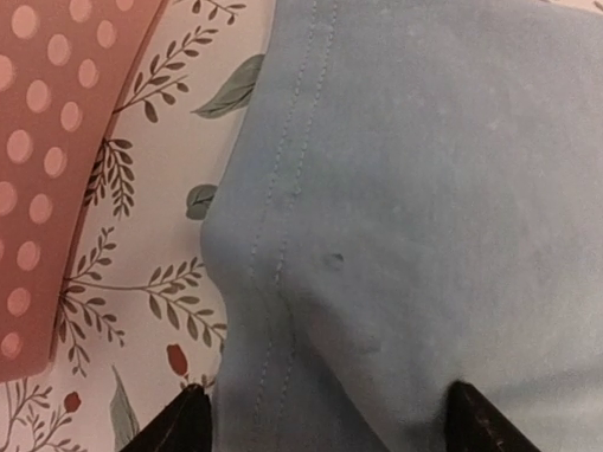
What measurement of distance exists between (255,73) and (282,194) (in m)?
0.042

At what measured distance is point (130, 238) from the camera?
0.123m

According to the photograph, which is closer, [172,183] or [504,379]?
[504,379]

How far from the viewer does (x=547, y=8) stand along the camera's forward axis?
10.6 centimetres

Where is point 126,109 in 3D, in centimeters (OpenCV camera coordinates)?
(-6.4, -4.1, 13.2)

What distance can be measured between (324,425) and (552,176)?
0.094 meters

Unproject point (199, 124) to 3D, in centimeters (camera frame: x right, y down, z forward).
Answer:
(-3.3, -3.2, 12.4)

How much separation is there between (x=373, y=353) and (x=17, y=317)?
0.351 feet

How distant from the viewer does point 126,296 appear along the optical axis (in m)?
0.121

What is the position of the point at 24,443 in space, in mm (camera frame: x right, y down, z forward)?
(-113, 89, 122)

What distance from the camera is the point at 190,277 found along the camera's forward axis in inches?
4.60

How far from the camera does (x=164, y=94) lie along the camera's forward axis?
0.130 metres

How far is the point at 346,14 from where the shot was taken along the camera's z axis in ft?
0.392

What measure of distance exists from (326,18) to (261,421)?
4.96 inches

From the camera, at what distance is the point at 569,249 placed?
0.311 feet

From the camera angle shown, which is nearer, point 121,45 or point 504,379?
point 504,379

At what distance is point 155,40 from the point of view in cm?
13.5

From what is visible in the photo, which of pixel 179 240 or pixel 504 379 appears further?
pixel 179 240

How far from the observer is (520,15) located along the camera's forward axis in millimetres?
107

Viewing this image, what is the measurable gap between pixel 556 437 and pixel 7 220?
164 mm

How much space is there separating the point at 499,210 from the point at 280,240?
6.1cm
